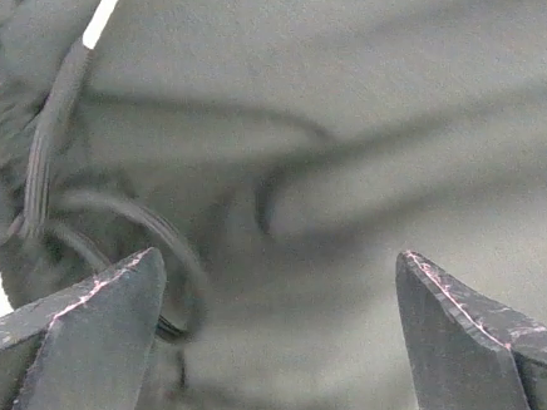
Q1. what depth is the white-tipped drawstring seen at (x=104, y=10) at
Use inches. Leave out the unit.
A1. 6.6

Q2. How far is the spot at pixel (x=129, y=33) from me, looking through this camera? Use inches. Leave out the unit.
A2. 6.7

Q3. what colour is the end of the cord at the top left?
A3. The end of the cord is white.

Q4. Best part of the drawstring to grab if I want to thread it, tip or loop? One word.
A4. Tip

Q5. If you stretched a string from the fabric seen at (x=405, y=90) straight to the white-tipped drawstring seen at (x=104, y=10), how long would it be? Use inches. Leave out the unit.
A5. 4.5

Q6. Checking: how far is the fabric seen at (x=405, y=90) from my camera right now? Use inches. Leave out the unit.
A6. 7.5

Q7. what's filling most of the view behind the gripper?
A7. A loosely wrinkled piece of fabric fills most of the view.

